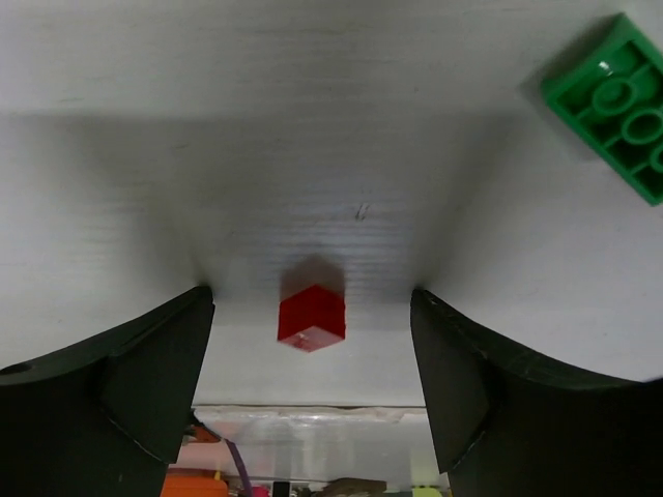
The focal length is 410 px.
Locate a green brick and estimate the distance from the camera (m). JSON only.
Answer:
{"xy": [616, 104], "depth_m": 0.072}

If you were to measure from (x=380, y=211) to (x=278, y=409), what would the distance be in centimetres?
21.4

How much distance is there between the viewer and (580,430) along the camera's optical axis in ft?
0.17

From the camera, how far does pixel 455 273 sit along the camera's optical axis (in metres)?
0.14

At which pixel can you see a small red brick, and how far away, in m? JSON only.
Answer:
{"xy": [311, 318], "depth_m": 0.141}

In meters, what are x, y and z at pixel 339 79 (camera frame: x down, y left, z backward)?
(-0.034, -0.003, -0.079)

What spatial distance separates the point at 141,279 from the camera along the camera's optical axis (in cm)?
14.3

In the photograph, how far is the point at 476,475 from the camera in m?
0.09

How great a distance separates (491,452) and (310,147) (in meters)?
0.07

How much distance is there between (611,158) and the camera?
0.08m

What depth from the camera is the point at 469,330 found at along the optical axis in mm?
100

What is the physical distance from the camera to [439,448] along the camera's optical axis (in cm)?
11.1

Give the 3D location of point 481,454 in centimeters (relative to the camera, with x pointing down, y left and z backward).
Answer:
(4.1, -3.2, -8.2)

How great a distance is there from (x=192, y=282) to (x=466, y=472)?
0.339 feet

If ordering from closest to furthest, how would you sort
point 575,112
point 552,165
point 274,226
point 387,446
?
point 575,112
point 552,165
point 274,226
point 387,446

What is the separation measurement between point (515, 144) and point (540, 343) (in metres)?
0.12

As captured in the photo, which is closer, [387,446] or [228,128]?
[228,128]

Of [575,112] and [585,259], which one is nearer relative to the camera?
[575,112]

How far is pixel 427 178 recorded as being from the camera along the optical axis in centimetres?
10.1
